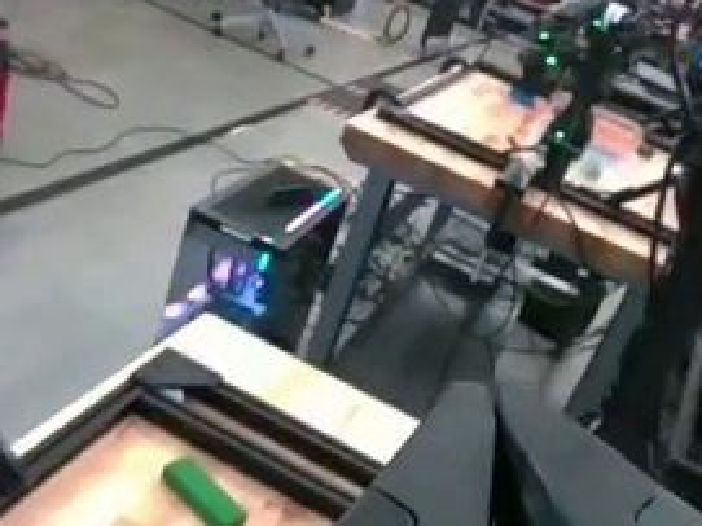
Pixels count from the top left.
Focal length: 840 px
Input: Which of the point at (x=428, y=130) and the point at (x=84, y=428) is at the front, depth-wise?
Output: That's the point at (x=84, y=428).
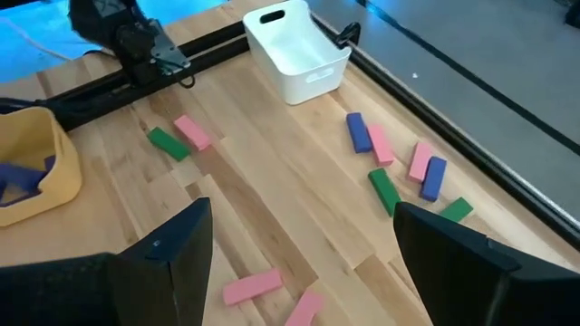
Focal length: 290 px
Input: Which of the point at (x=335, y=96) and the point at (x=246, y=255) is at the front, depth-wise?
Output: That's the point at (x=246, y=255).
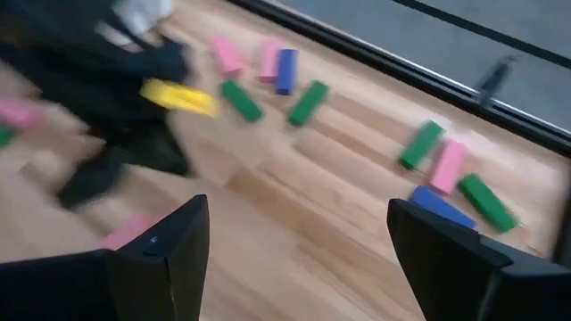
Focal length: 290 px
Input: Which of the point at (x=402, y=249) and the point at (x=170, y=54) is at the front, depth-wise?
Output: That's the point at (x=402, y=249).
